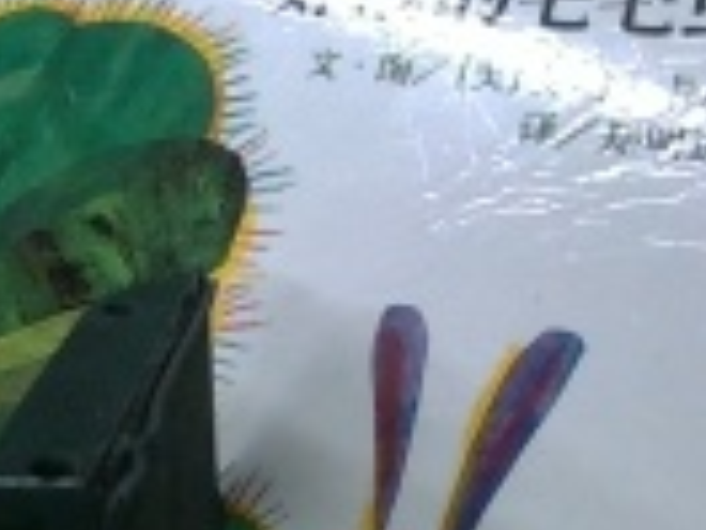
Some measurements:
From the look of it, the spot at column 425, row 8 is 10.5 cm from the camera.
Looking at the spot at column 254, row 468 and the spot at column 93, row 24, the camera sits closer to the spot at column 254, row 468.
Of the two, the spot at column 430, row 40 and the spot at column 152, row 447, the one nearest the camera is the spot at column 152, row 447.
From the look of it, the spot at column 591, row 366 is 8.6 cm from the camera.
The range from the camera to the spot at column 505, row 211 is 9.4 cm.
